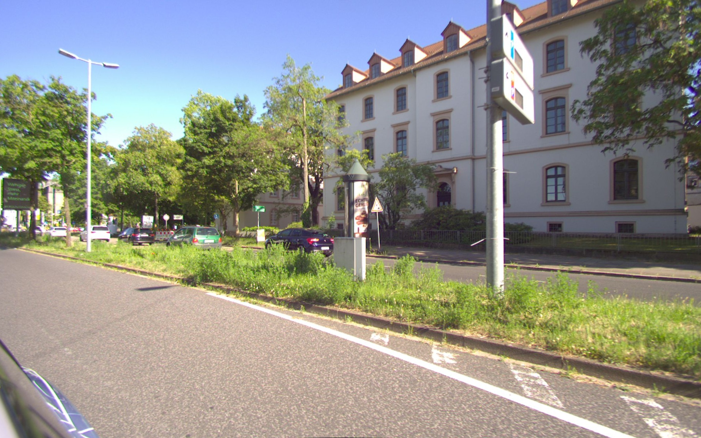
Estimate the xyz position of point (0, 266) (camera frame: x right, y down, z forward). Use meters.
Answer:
(-13.31, 1.84, 14.06)

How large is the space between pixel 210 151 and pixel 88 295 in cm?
2464

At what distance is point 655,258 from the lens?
14.6 meters

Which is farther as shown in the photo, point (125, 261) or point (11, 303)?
point (125, 261)

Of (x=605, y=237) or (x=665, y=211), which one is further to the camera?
(x=605, y=237)

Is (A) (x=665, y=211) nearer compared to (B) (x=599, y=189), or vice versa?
(A) (x=665, y=211)

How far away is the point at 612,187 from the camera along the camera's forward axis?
20.4 meters

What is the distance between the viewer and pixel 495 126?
17.5 ft

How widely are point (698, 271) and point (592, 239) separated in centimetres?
692

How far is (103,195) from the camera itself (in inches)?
2351

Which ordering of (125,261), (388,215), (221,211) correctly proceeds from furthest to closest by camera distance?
1. (221,211)
2. (388,215)
3. (125,261)

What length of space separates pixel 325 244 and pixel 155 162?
4223cm

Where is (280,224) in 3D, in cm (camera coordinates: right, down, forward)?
(-883, 89, 4997)

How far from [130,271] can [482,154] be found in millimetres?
22469

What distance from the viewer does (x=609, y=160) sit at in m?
20.6

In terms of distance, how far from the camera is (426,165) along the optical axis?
2790 cm

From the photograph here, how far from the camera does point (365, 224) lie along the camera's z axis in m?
21.5

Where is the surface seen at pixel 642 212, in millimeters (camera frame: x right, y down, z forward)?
(15834, -247, 19419)

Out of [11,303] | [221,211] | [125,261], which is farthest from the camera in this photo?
[221,211]

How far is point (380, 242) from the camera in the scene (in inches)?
1004

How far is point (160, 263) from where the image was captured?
38.6ft

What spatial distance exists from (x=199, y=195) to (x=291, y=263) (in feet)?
88.9

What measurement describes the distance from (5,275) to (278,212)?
2895 centimetres
